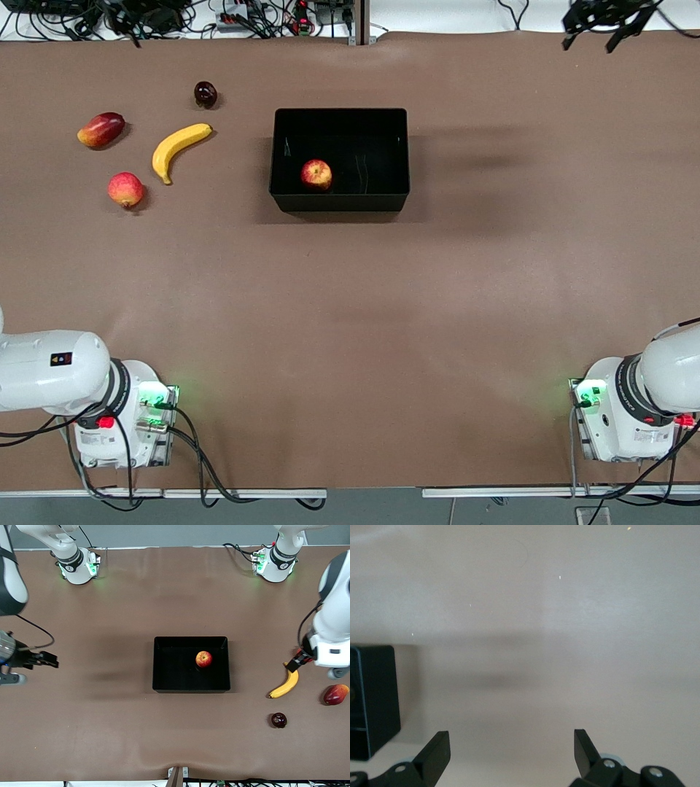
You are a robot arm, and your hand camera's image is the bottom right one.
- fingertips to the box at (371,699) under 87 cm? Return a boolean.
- True
